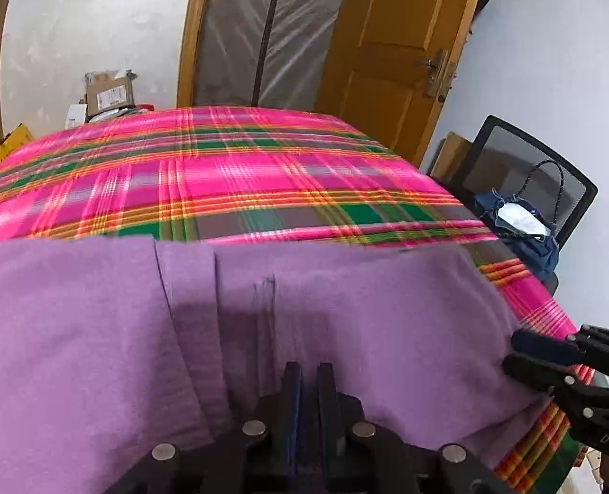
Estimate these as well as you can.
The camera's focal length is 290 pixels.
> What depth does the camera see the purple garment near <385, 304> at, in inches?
6.1 in
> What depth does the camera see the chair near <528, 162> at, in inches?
26.0 in
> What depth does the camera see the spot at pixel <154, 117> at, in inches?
18.5 in
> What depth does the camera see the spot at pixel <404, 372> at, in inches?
5.1 in
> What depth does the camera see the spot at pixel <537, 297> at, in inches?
9.4 in
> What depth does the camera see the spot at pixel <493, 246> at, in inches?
11.8 in
